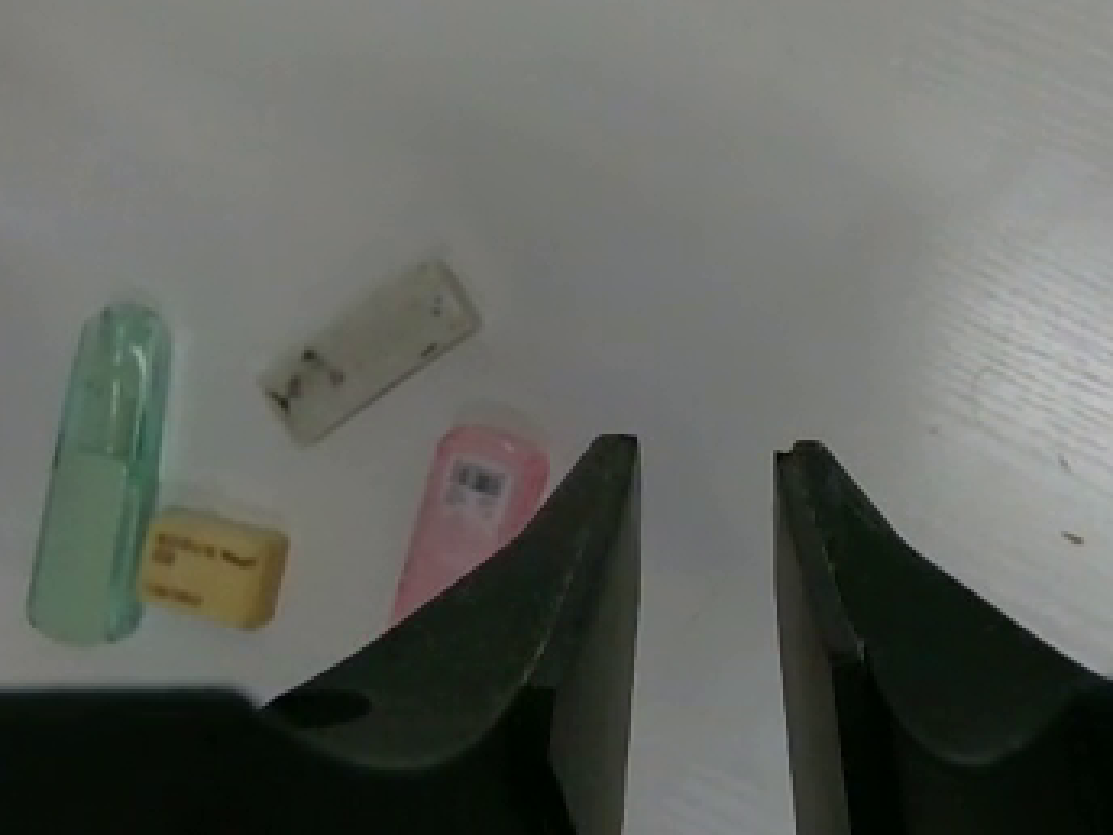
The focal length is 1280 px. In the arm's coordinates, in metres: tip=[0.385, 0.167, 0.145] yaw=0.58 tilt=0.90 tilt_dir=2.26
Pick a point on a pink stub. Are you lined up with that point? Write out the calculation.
Pink stub: pixel (486, 483)
Going straight down, the gripper lands at: (802, 397)
Offset right in the image ≈ -0.076 m
Offset up in the image ≈ -0.021 m
Image right, in the arm's axes = (cos(yaw), sin(yaw)) = (cos(0.58), sin(0.58)) = (0.836, 0.548)
Image up, in the arm's axes = (-sin(yaw), cos(yaw)) = (-0.548, 0.836)
Move = offset right × image right + offset up × image up = -0.076 × (0.836, 0.548) + (-0.021) × (-0.548, 0.836) = (-0.052, -0.059) m
Goal = tip + move = (0.385, 0.167) + (-0.052, -0.059) = (0.333, 0.108) m
Length of the move = √((-0.052)² + (-0.059)²) = 0.079 m
Lined up (within 0.02 m)? 0.079 ≥ 0.02, so no
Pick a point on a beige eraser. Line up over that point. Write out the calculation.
Beige eraser: pixel (205, 564)
Going straight down, the gripper lands at: (802, 397)
Offset right in the image ≈ -0.147 m
Offset up in the image ≈ -0.041 m
Image right, in the arm's axes = (cos(yaw), sin(yaw)) = (cos(0.58), sin(0.58)) = (0.836, 0.548)
Image up, in the arm's axes = (-sin(yaw), cos(yaw)) = (-0.548, 0.836)
Move = offset right × image right + offset up × image up = -0.147 × (0.836, 0.548) + (-0.041) × (-0.548, 0.836) = (-0.100, -0.115) m
Goal = tip + move = (0.385, 0.167) + (-0.100, -0.115) = (0.285, 0.052) m
Length of the move = √((-0.100)² + (-0.115)²) = 0.152 m
Lined up before the move (within 0.02 m)? 0.152 ≥ 0.02, so no
